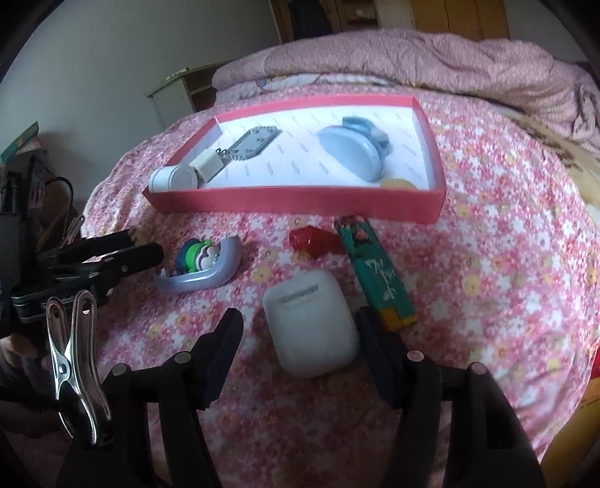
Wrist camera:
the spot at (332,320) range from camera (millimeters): 105
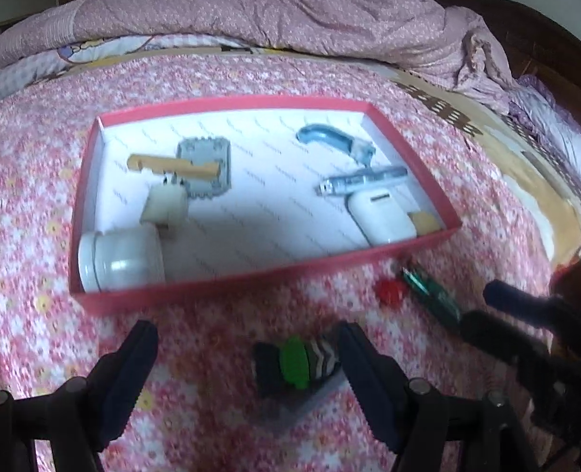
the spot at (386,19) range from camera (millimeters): 594
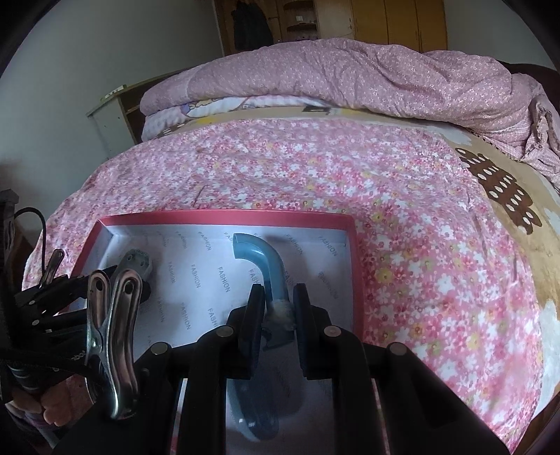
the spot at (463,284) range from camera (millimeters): 111
